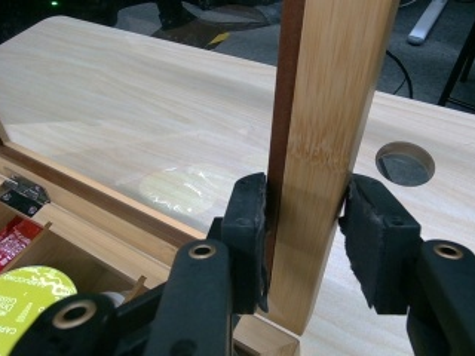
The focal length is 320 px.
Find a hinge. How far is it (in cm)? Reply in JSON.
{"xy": [24, 196], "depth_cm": 19.4}
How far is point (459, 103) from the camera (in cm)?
116.4
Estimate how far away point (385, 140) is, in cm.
29.8
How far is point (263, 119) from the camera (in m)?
0.324
